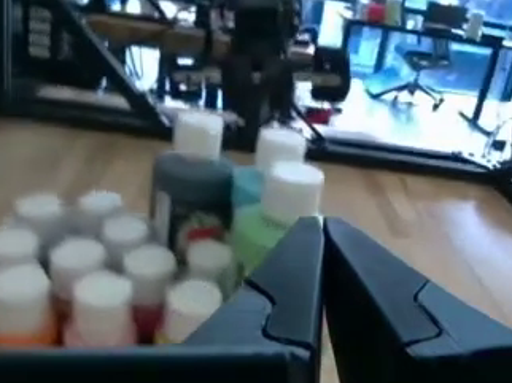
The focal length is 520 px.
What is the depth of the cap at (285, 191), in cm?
24.1
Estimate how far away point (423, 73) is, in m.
4.619
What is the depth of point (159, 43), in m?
1.677
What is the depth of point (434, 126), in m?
4.274
